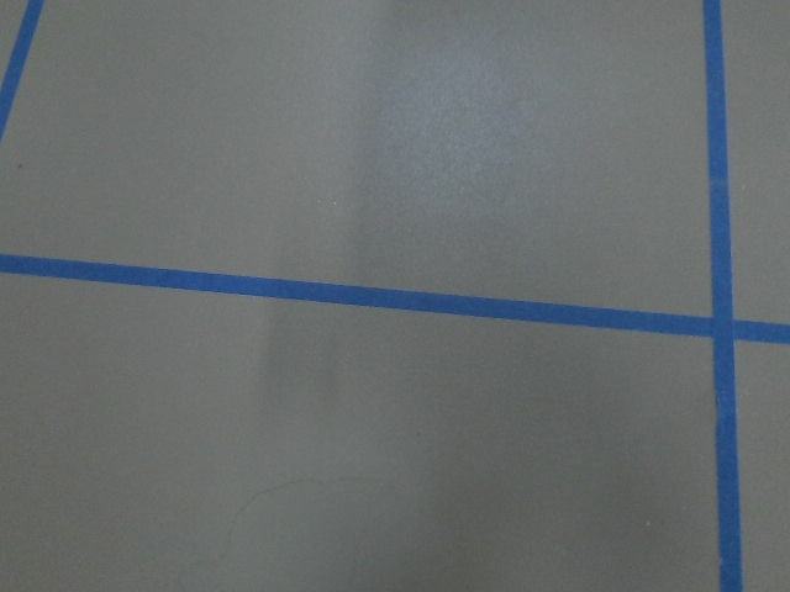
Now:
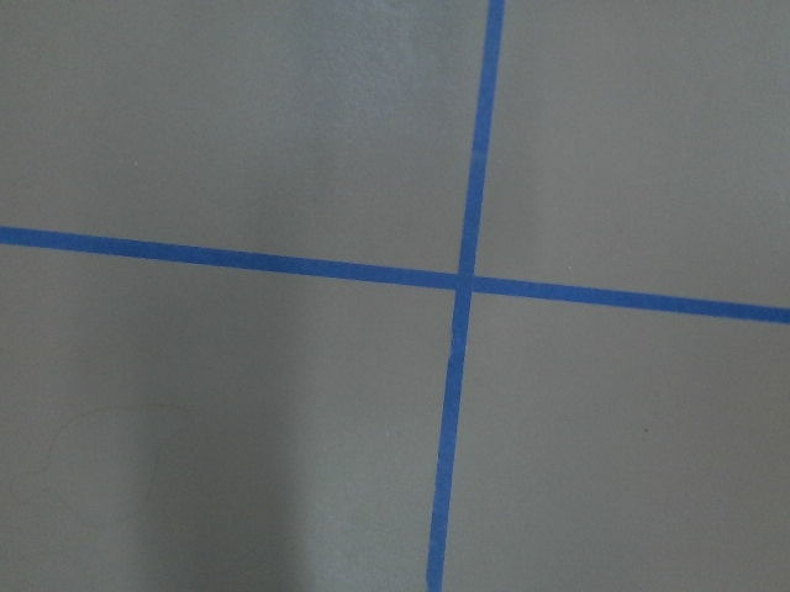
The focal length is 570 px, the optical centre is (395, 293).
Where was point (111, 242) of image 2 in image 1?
[307, 287]
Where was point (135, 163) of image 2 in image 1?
[334, 203]
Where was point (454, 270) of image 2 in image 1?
[708, 314]
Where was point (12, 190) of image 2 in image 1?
[205, 235]
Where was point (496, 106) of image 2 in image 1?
[732, 131]
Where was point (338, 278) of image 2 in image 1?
[567, 324]
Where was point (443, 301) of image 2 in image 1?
[699, 351]
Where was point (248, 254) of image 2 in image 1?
[460, 298]
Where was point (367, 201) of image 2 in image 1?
[593, 236]
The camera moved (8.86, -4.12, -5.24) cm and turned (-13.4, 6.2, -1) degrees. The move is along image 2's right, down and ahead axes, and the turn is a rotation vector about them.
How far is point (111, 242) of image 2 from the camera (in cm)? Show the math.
Same point in image 1: (307, 287)
Lens distortion: small
Corrected for the turn = (307, 287) rotated by (13.4, -6.2, 1) degrees = (240, 147)
Parallax in x = 240 - 111 = 129 px
Pixels from centre = 240 - 395 = -155 px
Depth = (focal length × move right - pixels from centre × move ahead) / parallax = (570 × 8.86 - (-155) × (-5.24)) / 129 = (5050.2 - 812.2) / 129 = 4238 / 129 = 32.9 cm
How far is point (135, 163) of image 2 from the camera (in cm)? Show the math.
Same point in image 1: (334, 203)
Lens distortion: small
Corrected for the turn = (334, 203) rotated by (13.4, -6.2, 1) degrees = (267, 53)
Parallax in x = 267 - 135 = 132 px
Pixels from centre = 267 - 395 = -128 px
Depth = (focal length × move right - pixels from centre × move ahead) / parallax = (570 × 8.86 - (-128) × (-5.24)) / 132 = (5050.2 - 670.72) / 132 = 4379.48 / 132 = 33.2 cm
